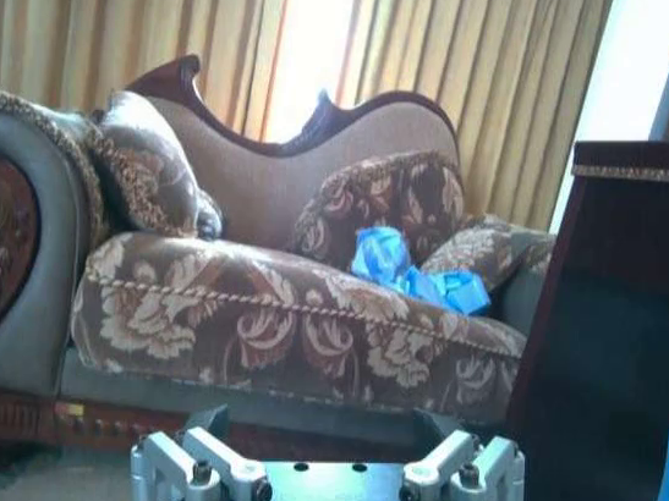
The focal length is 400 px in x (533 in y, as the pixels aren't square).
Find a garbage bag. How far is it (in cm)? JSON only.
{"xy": [405, 273], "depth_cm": 142.3}
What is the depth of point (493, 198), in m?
2.905
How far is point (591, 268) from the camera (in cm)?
68.1
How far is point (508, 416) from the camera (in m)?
0.783
